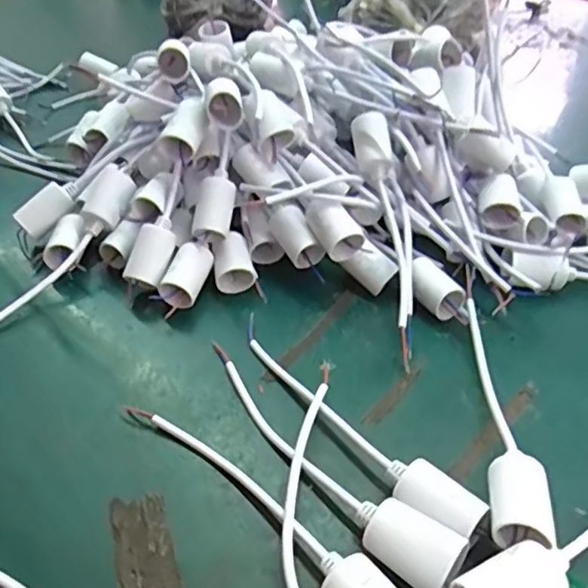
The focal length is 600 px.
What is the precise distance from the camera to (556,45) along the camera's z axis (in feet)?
2.92

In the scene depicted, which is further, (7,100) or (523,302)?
(7,100)

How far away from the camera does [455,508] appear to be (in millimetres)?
292

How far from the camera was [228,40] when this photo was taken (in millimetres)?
544

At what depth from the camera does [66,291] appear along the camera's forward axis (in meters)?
0.46

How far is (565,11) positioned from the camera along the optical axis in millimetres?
1023

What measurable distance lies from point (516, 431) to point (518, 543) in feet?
0.32

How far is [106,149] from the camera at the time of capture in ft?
1.70

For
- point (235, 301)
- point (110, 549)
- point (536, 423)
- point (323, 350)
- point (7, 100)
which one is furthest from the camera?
point (7, 100)

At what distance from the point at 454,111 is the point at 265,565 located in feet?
1.20

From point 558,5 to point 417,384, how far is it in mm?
943

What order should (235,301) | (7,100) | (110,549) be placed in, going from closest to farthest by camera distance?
(110,549), (235,301), (7,100)

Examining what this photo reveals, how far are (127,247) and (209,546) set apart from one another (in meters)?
0.24

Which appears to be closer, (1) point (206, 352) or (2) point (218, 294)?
(1) point (206, 352)

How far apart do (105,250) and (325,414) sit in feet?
0.74

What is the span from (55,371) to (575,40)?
90.1 cm

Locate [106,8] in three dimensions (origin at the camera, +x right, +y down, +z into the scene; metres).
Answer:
(-0.385, -0.586, 1.225)

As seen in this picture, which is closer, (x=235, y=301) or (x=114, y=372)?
(x=114, y=372)

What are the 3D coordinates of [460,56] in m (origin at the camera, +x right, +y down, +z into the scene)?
(0.139, -0.199, 0.500)

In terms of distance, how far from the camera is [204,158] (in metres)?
0.48

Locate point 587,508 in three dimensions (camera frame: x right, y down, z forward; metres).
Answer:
(0.156, 0.114, 0.317)

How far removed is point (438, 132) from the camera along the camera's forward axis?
47.9cm

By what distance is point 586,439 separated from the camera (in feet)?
1.17
